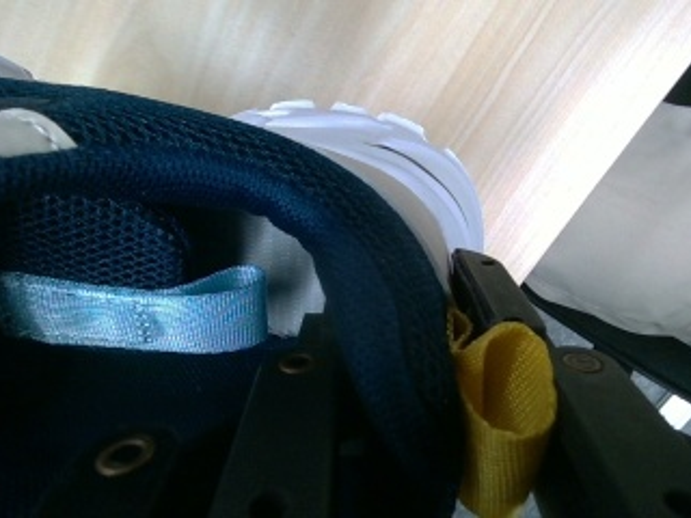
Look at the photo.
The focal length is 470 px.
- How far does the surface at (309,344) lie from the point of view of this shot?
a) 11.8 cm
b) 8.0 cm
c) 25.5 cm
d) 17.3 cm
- b
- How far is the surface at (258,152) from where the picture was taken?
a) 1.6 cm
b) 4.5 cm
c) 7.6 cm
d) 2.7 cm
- c
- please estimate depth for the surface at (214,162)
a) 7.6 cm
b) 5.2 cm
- a
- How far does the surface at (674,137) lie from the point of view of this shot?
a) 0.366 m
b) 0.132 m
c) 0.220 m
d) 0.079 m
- a
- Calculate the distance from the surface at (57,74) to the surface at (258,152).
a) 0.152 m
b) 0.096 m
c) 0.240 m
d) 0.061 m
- c
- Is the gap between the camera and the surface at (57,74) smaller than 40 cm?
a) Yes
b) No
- a
